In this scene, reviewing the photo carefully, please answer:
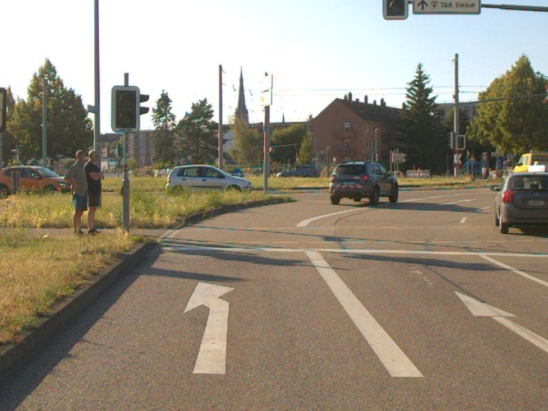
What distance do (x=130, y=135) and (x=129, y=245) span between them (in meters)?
5.80

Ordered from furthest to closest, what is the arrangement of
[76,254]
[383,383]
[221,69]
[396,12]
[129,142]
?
1. [221,69]
2. [396,12]
3. [129,142]
4. [76,254]
5. [383,383]

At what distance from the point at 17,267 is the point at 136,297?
215cm

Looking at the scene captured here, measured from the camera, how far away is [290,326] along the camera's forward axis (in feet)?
29.0

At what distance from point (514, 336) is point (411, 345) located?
1.20 metres

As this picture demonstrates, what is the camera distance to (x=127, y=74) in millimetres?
20374

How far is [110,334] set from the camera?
8.21 meters

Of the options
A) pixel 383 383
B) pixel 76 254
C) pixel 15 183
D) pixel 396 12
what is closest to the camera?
pixel 383 383

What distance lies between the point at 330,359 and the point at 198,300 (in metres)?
3.22

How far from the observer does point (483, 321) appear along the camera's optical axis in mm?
9476

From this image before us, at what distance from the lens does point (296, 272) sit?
13.5 meters

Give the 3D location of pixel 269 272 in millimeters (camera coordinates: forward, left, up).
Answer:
(13260, 65, -930)

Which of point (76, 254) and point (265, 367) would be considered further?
point (76, 254)

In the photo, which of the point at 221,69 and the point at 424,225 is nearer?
the point at 424,225

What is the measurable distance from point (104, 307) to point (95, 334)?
1623 millimetres

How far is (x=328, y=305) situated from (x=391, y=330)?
60.9 inches

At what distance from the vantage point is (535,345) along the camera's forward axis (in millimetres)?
8155

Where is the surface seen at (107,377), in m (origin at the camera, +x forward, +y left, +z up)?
(6.53, 1.20, -1.18)

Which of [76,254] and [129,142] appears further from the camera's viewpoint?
[129,142]

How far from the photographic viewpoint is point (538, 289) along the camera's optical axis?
12.0m

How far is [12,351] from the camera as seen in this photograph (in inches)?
266

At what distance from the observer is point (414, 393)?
6387 mm

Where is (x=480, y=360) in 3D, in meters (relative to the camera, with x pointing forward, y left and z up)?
(7.46, -1.68, -1.20)
